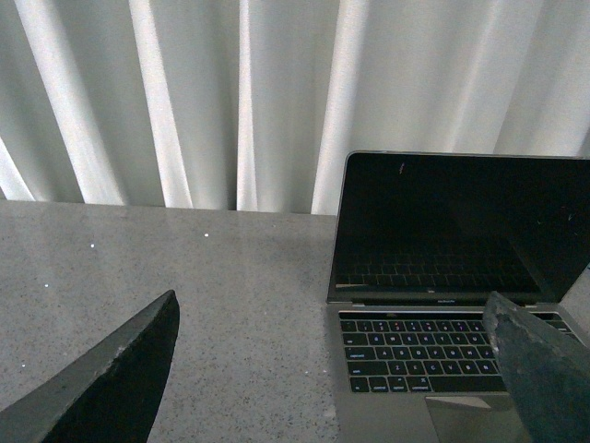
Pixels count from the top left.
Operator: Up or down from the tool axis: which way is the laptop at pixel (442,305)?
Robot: down
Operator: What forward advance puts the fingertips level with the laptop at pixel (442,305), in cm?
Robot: approx. 28 cm
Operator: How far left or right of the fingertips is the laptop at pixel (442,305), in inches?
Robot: right by 7 in
